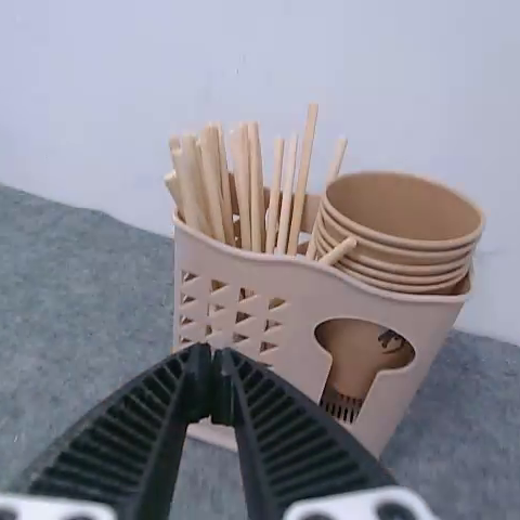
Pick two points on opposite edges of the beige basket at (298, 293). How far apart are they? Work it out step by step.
True size ≈ 13.0 cm
Opposite edges: (174, 315), (428, 368)
Size in the image = sqrt((428 - 174)^2 + (368 - 315)^2) = 259 px
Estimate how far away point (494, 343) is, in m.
0.419
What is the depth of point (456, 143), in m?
0.370
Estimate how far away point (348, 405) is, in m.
0.256
